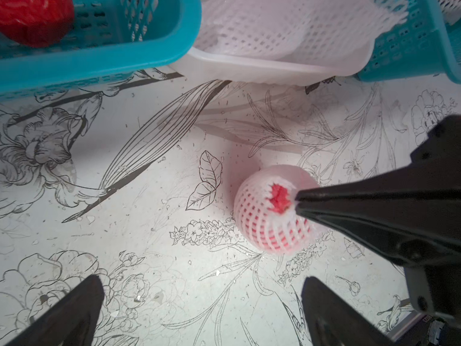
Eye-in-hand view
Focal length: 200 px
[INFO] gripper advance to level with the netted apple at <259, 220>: 79 millimetres
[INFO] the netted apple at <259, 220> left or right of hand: Right
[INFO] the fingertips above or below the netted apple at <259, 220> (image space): Below
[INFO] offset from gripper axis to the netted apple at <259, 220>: 48 millimetres to the right, then 27 millimetres down
